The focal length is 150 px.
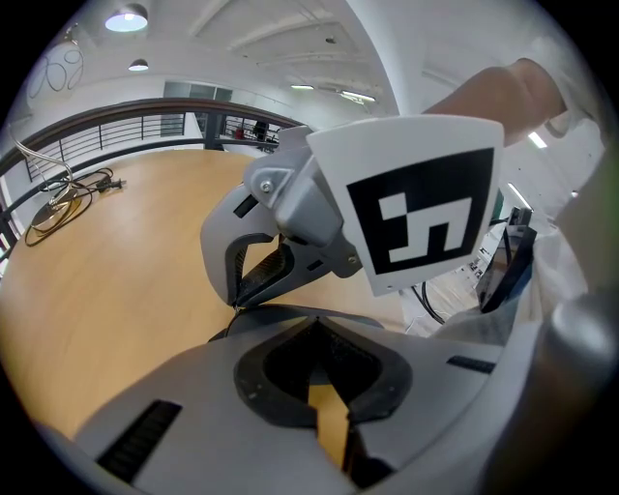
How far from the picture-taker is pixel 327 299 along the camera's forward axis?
208 mm

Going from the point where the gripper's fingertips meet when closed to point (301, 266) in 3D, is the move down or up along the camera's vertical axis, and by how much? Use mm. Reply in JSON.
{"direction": "up", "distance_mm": 37}

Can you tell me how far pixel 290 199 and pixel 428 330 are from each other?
202.2 centimetres

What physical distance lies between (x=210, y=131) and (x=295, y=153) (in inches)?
38.01

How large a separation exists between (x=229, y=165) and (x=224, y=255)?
1.631 feet

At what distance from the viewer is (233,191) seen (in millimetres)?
89

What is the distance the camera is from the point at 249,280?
5.39 inches

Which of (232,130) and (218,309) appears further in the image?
(232,130)

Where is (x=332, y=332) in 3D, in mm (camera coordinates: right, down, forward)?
(10, 44, 69)

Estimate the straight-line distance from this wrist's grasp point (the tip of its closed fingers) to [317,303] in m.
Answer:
0.090

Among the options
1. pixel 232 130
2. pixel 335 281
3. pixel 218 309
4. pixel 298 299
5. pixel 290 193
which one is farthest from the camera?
pixel 232 130

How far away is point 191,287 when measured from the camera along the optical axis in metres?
0.140

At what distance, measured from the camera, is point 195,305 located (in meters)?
0.129

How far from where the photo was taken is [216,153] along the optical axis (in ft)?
1.657

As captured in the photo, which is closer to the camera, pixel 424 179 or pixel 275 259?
pixel 424 179

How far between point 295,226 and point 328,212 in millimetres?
17

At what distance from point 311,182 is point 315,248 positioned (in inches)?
2.42

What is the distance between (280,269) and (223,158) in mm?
622

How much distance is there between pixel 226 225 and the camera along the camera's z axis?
99 mm

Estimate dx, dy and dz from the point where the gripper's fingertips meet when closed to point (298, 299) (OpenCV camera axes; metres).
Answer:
(-0.028, 0.018, 0.080)

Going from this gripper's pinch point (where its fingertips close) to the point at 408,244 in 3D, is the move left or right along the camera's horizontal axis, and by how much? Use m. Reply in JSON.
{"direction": "right", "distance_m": 0.043}

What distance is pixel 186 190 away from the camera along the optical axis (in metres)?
0.258

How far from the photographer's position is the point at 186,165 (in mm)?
343

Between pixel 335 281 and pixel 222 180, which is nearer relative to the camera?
pixel 335 281

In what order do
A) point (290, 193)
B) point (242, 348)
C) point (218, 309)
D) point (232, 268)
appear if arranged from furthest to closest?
1. point (218, 309)
2. point (232, 268)
3. point (290, 193)
4. point (242, 348)

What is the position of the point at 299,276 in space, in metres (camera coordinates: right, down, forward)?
(-0.012, 0.026, 0.128)

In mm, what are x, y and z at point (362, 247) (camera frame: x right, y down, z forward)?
(27, 0, 78)
